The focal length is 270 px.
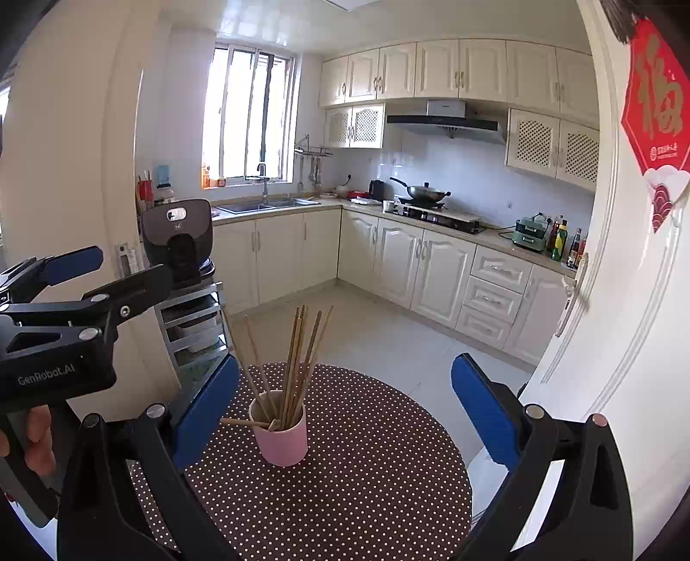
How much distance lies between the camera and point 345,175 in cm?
276.3

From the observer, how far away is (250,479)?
0.285 metres

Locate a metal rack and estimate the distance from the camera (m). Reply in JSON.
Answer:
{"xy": [190, 314], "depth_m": 0.891}

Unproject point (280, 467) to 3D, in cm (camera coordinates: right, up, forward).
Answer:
(-9.5, -27.6, 31.5)

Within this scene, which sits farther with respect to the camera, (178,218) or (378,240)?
(378,240)

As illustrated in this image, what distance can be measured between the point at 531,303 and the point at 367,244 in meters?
1.334

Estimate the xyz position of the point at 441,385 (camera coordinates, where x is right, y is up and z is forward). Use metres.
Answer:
(0.546, -0.595, 1.366)

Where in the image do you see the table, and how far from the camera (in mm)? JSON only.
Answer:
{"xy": [367, 488], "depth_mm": 294}

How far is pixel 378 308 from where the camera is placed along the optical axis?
2.132m

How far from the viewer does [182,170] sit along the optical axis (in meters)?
1.589

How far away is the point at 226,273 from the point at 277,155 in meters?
1.332

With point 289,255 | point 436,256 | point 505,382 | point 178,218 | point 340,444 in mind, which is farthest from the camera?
point 289,255

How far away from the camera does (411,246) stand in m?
1.878

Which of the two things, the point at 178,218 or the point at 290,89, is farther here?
the point at 290,89

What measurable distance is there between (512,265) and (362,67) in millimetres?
2040

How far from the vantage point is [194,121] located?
150.1 centimetres

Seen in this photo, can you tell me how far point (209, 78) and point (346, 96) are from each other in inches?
48.94

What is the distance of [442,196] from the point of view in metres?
1.900

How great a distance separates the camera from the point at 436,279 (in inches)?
71.16
